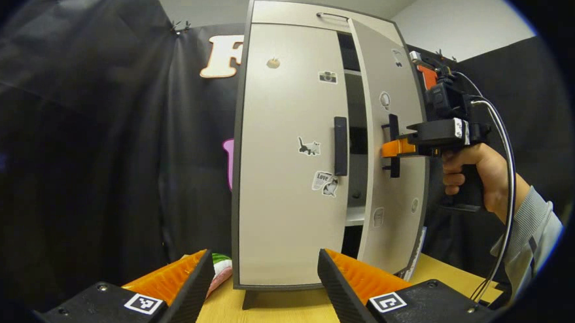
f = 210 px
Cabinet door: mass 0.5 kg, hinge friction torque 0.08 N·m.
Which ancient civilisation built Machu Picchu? The Inca
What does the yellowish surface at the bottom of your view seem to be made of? It seems to be made of light-coloured wood.
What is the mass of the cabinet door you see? 0.5 kg
Need the camera-distance difference: pixel column 143, row 45 minus pixel column 266, row 145. Tell me briefly. Something like 8.7 cm.
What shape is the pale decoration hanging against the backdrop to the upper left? It is shaped like a capital letter F.
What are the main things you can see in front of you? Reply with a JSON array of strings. ["cabinet", "door handles", "stickers", "hand-held gripper", "person's hand", "cable", "wall letter", "black backdrop", "your gripper fingers"]
closer to camera: the shoe cabinet at column 297, row 144 or pixel column 214, row 8? Answer in a sentence. The shoe cabinet at column 297, row 144 is in front.
